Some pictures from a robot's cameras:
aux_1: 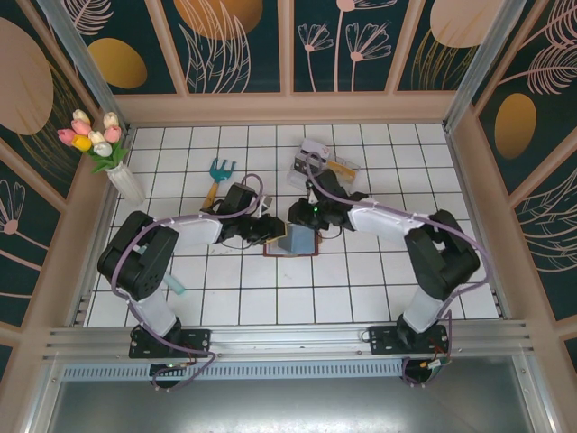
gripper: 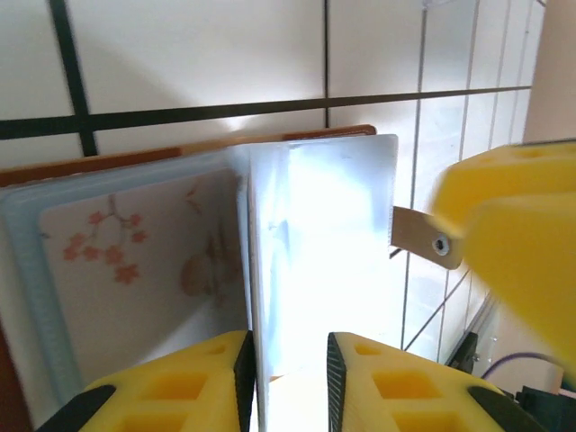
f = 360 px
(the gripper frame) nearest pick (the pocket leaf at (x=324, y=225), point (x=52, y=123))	point (x=52, y=123)
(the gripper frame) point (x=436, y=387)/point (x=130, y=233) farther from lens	point (x=130, y=233)
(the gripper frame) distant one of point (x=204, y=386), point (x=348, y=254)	point (x=348, y=254)
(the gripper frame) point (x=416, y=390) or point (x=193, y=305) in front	point (x=416, y=390)
